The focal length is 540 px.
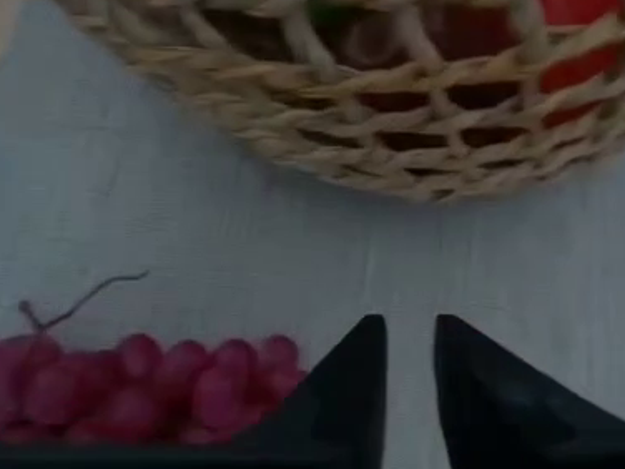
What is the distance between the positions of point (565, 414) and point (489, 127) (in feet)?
0.389

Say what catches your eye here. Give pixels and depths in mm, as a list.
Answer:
- grapes [115,386]: 189 mm

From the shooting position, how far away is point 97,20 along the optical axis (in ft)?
0.555

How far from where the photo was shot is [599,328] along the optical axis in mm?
243

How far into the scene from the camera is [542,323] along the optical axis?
0.792 feet

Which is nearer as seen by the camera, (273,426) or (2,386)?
(273,426)

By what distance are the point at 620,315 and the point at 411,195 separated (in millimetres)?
130

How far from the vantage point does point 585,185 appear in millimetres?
271

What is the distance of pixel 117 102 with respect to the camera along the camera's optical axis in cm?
26.3

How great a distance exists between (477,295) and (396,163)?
9.5 centimetres

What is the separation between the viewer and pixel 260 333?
0.230 meters

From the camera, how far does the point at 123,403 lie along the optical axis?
18.3cm

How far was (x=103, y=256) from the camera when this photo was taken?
236 millimetres

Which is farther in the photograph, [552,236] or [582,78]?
[552,236]

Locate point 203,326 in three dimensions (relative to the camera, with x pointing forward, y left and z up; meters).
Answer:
(0.229, 0.045, -0.039)

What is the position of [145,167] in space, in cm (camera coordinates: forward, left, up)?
(25.2, 7.4, 3.0)

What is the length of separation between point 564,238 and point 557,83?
12.9 cm

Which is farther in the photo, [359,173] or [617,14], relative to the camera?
[359,173]
